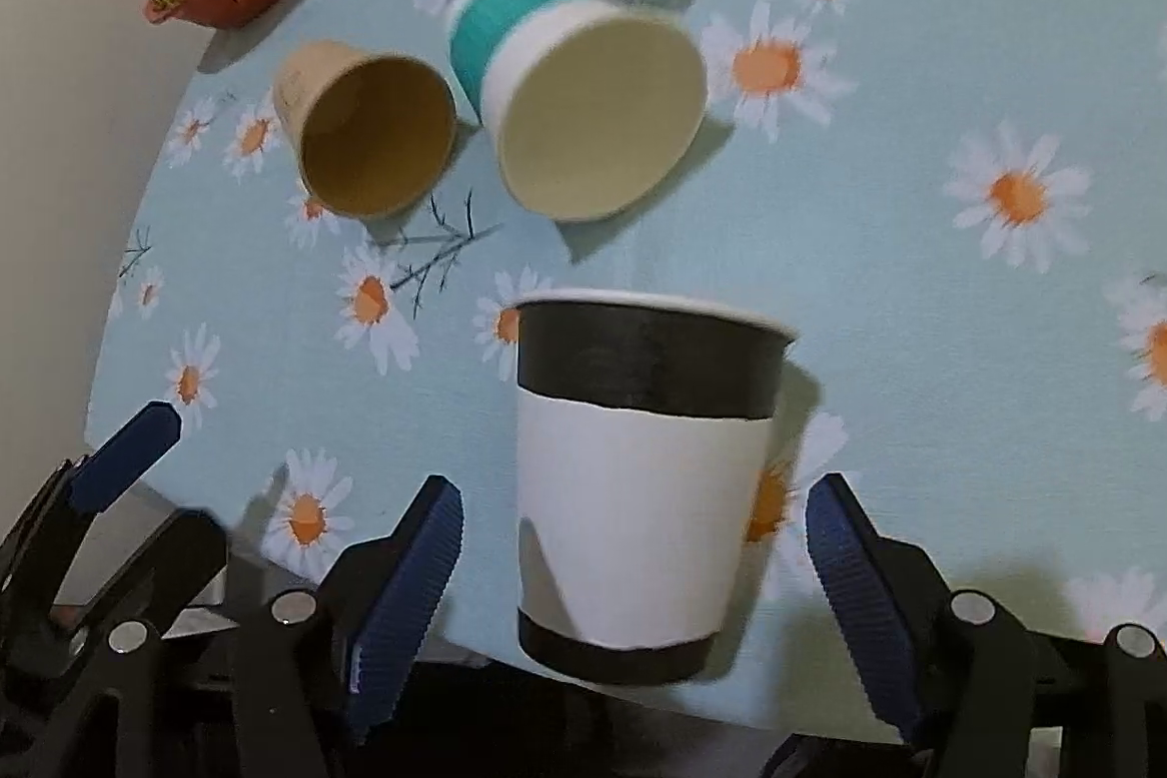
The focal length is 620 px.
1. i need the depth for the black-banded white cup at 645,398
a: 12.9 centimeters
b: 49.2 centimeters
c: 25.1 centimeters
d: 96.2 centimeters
a: 12.9 centimeters
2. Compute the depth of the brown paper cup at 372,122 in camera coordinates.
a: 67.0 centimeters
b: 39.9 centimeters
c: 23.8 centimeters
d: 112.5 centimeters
c: 23.8 centimeters
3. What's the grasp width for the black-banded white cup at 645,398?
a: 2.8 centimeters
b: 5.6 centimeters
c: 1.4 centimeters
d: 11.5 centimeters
b: 5.6 centimeters
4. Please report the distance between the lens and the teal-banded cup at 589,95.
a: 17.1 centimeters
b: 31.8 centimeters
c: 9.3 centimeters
a: 17.1 centimeters
